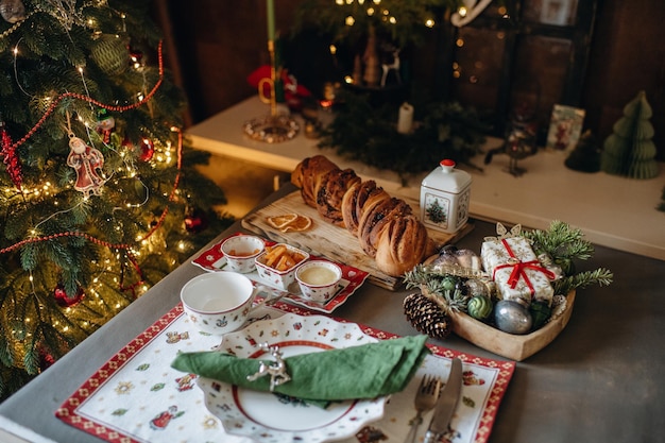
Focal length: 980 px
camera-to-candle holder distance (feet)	7.4
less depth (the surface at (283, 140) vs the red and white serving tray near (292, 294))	red and white serving tray near (292, 294)
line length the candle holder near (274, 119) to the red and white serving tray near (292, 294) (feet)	2.8
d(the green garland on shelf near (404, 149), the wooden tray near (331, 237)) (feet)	1.5
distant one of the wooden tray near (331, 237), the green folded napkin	wooden tray
